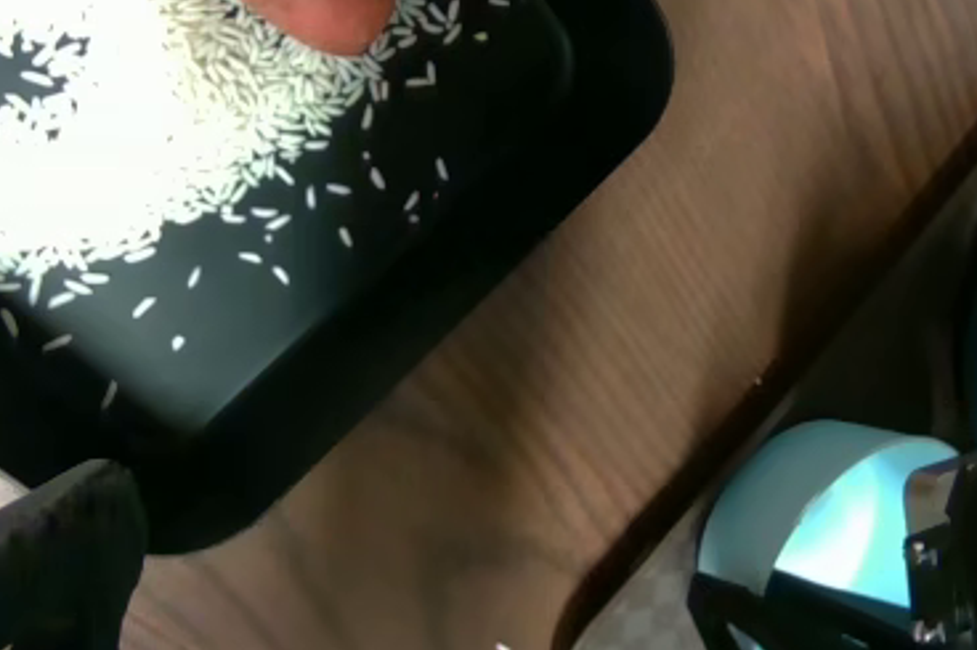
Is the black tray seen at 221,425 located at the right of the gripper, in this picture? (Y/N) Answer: N
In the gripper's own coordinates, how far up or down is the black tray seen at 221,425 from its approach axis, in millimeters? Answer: 84 down
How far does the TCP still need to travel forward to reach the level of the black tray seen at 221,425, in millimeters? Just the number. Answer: 111
